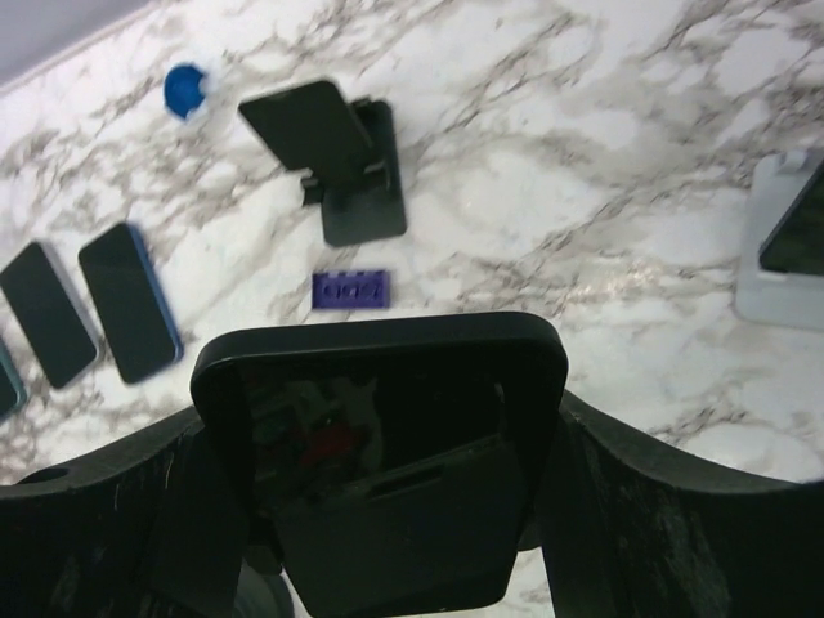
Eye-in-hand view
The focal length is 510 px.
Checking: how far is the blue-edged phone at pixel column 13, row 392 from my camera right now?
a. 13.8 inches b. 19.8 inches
b.
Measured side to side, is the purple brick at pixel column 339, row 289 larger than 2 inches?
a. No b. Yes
a.
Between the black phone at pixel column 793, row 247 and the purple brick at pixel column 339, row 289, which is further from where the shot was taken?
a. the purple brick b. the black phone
a.
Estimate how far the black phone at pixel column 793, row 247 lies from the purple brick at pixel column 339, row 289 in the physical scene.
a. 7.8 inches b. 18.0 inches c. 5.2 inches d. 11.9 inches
d.
